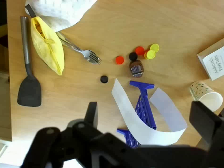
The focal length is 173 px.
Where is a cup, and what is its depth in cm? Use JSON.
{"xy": [205, 94], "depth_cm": 61.5}
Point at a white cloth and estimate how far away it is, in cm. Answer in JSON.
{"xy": [62, 12], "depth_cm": 49.6}
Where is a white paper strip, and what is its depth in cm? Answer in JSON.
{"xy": [139, 127], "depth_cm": 52.3}
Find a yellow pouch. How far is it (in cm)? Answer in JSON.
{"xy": [47, 44], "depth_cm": 57.0}
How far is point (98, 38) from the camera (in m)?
0.62
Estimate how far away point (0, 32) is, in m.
1.14
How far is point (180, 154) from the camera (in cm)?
8.9
